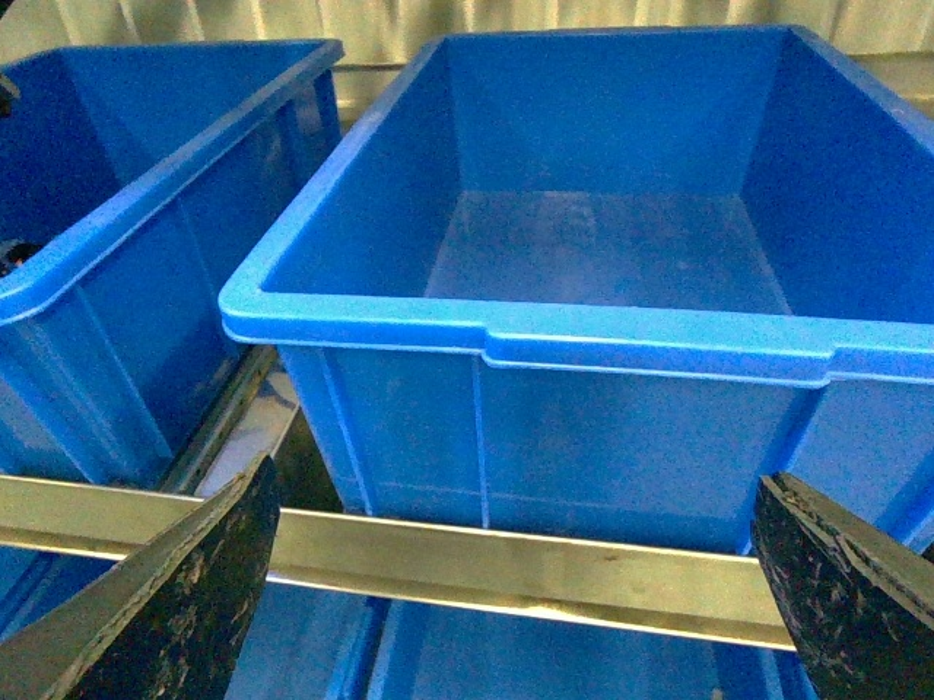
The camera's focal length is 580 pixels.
Locate a metal rail with one point.
511,569
Is the box @ 511,343 still farther away than 70 millimetres along the line the tool tip is pointing? Answer yes or no.
Yes
